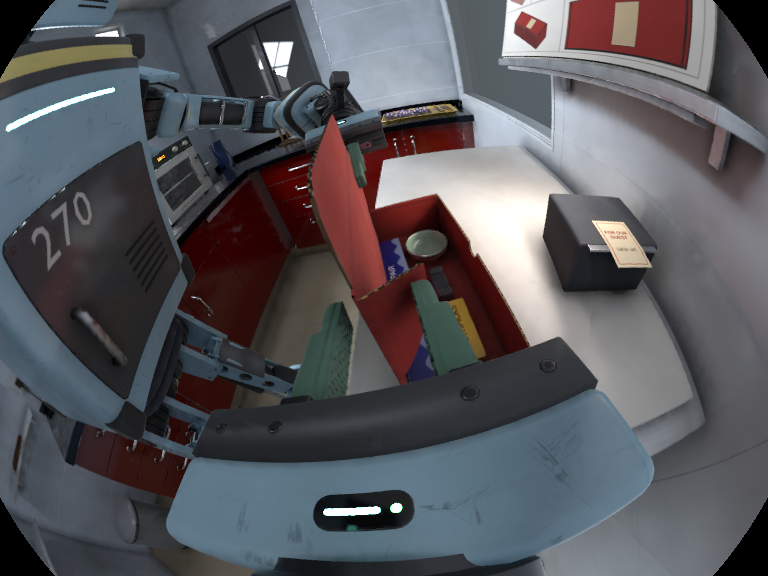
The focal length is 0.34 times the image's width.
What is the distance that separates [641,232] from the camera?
199mm

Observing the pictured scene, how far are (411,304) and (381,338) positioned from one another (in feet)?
0.09

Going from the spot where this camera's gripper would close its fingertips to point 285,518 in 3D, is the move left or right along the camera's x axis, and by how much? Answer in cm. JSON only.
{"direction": "left", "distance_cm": 1.7}

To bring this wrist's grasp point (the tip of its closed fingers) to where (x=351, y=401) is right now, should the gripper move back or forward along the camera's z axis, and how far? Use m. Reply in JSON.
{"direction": "back", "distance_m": 0.090}

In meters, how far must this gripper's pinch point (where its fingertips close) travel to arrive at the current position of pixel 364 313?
0.03

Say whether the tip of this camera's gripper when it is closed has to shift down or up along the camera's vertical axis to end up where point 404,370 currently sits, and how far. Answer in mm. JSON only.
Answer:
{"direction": "down", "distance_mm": 48}

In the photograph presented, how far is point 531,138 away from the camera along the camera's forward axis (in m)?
0.55

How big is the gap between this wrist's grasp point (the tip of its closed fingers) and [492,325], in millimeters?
162

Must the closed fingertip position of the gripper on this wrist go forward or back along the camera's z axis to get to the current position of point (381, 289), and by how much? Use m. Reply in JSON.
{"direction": "back", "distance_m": 0.023}

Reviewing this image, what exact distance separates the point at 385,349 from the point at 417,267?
51mm

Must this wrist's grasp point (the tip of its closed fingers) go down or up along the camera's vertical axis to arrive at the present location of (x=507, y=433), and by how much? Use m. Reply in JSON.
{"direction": "down", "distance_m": 0.018}

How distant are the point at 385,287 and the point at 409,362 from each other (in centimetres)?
7.7

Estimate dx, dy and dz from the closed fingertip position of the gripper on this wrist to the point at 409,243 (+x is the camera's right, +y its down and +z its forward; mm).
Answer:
(37, -73, 212)

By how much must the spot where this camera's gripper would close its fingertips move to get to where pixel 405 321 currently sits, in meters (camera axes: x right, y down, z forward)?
(0.015, 0.010, 0.006)

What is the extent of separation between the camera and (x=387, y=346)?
6.00 inches

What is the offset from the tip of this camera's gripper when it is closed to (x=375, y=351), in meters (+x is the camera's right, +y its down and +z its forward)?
(-0.007, 0.057, 0.125)

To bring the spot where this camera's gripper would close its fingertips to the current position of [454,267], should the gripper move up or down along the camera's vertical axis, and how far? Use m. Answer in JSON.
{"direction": "up", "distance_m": 0.037}

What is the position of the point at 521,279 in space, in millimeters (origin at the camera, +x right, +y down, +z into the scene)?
(169, -10, 295)

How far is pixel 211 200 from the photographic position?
3.521 feet

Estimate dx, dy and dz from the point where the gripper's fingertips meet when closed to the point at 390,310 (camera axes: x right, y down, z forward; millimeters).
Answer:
(5, 1, -11)
